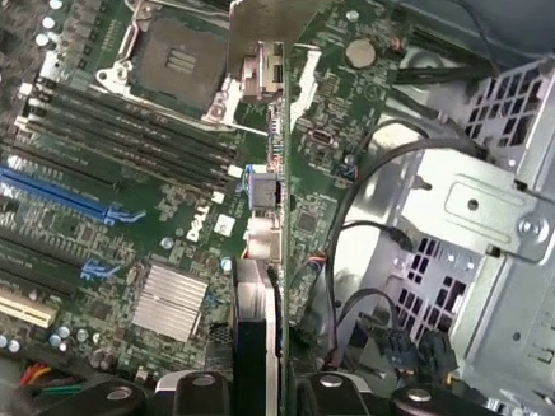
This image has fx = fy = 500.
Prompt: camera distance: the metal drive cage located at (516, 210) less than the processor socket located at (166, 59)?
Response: Yes

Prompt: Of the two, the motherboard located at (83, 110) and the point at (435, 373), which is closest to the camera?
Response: point at (435, 373)

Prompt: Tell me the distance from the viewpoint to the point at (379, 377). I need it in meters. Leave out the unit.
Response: 0.295

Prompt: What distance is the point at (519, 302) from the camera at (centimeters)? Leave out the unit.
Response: 29.2

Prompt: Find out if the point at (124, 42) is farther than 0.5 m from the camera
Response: No

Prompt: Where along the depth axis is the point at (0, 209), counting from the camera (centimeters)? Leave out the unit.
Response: 32.7

